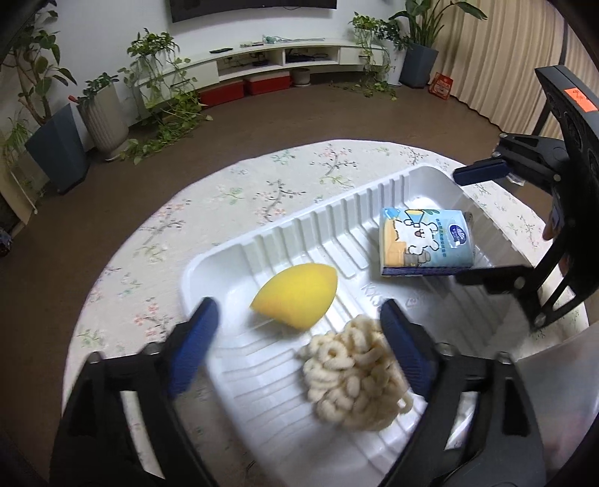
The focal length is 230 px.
the depth at the point at column 291, row 51 (centimeters)? A rough figure will do. Answer in a sentence.

From where the picture was taken, the point at column 291, row 51 is about 139 centimeters away.

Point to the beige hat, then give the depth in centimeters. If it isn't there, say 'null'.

null

I'm trying to figure out if the point at column 466, row 152 or the white ribbed tray at column 322, row 225 is closer to the camera. Which? Answer in a sentence. If it isn't there, say 'null'.

Comparing the point at column 466, row 152 and the white ribbed tray at column 322, row 225, the smaller distance from the camera belongs to the white ribbed tray at column 322, row 225.

Given the point at column 337, row 435 and the point at column 200, row 236, return the one farther from the camera. Answer in a sentence.

Of the point at column 337, row 435 and the point at column 200, row 236, the more remote from the camera is the point at column 200, row 236.

Give the pixel coordinates of a round floral-cloth table. If it isn't there, say 'null'.

column 232, row 202

in the picture how much farther away the point at column 188, row 102 is than the tissue pack at column 425, row 244
[centimeters] A rough figure will do. Answer in a sentence. If it isn't there, say 'null'.

Compared with the tissue pack at column 425, row 244, the point at column 188, row 102 is farther from the lens by 97 centimeters.

